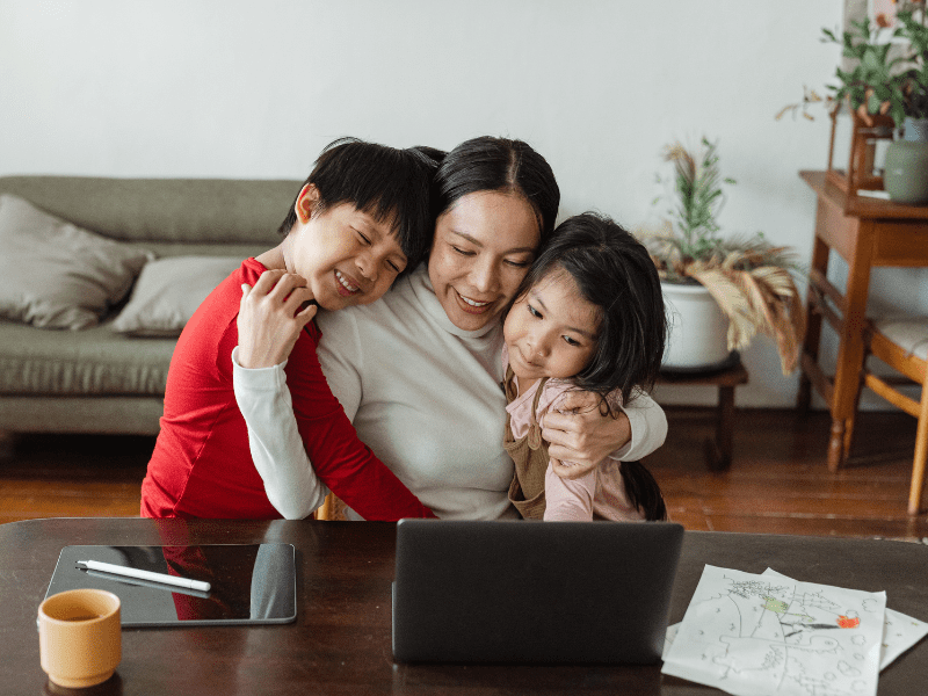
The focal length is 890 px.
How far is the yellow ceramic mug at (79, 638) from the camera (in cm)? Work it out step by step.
Opposite edges: (78, 589), (78, 688)
True span ≈ 9.5 cm
Apparent span = 688 − 589 = 99 px
Distance = focal length × true span ÷ apparent span = 890 × 9.5 ÷ 99 = 85.4 cm
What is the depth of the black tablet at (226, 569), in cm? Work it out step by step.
Opposite edges: (48, 586), (296, 585)
True span ≈ 29.3 cm
Apparent span = √((296 − 48)² + (586 − 585)²) = 248 px
Distance = focal length × true span ÷ apparent span = 890 × 29.3 ÷ 248 = 105.1 cm
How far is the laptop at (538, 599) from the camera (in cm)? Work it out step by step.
Opposite edges: (392, 590), (671, 594)
True span ≈ 27.6 cm
Apparent span = √((671 − 392)² + (594 − 590)²) = 279 px
Distance = focal length × true span ÷ apparent span = 890 × 27.6 ÷ 279 = 88.0 cm
